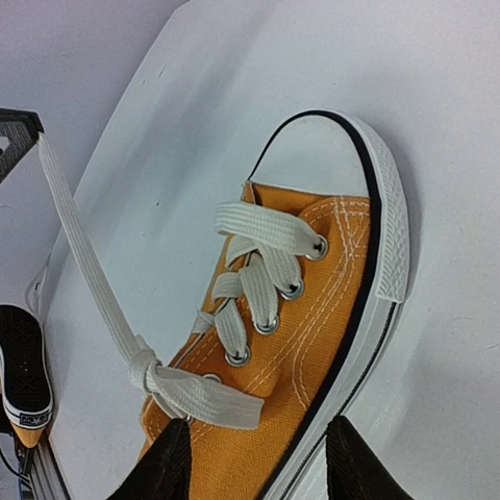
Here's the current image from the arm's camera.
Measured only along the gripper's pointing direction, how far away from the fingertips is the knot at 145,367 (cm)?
Around 2.6 cm.
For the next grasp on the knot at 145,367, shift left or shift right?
Left.
